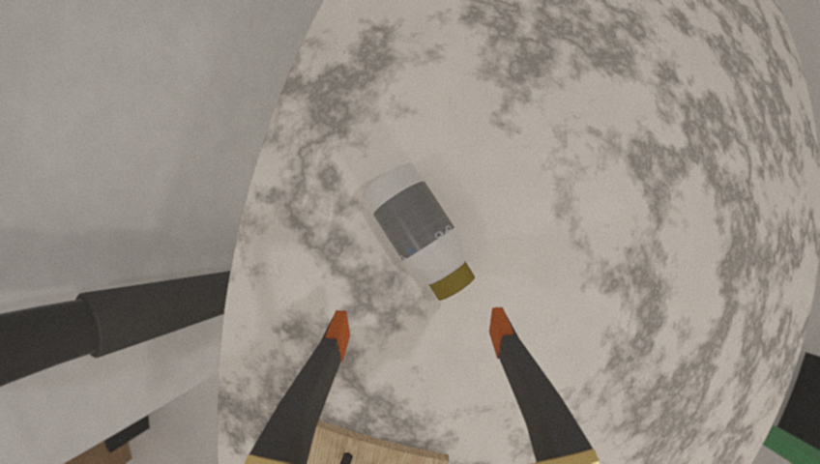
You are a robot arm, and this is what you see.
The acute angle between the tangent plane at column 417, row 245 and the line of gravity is 74°.
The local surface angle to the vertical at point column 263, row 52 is 0°.
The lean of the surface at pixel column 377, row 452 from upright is 90°.
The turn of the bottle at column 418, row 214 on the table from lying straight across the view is 57°.
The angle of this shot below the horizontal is 86°.
